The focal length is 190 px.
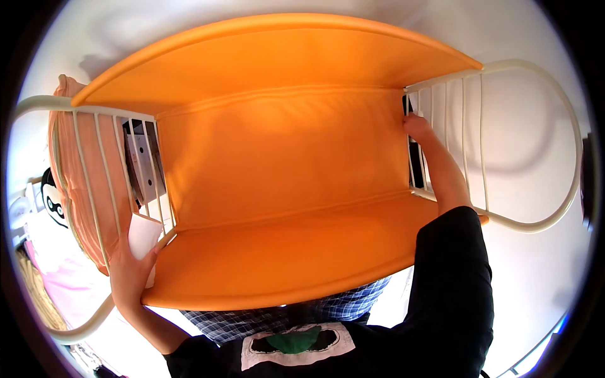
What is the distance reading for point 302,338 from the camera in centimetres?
22.0

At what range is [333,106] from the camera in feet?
1.60

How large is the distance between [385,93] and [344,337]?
59.6 cm

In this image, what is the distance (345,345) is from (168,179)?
551mm

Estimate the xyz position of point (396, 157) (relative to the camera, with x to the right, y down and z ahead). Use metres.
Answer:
(0.289, -0.076, 0.535)

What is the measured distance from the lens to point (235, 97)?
44.1 cm

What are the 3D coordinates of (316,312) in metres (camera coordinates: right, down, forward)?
(0.035, 0.314, 0.386)

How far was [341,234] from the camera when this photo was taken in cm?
32.9

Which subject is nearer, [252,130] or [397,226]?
[397,226]

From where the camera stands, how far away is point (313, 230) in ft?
1.18

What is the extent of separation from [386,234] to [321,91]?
1.256ft

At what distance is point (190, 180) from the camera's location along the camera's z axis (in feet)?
1.50

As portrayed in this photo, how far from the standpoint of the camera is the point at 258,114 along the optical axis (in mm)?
461

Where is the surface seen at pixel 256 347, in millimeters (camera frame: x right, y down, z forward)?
(-67, 243, 200)

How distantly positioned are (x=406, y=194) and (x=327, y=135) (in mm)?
318

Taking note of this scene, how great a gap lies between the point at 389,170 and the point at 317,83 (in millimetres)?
325

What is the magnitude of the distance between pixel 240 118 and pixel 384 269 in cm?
45.1

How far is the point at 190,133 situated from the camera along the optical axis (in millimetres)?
428

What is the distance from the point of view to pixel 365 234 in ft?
1.03
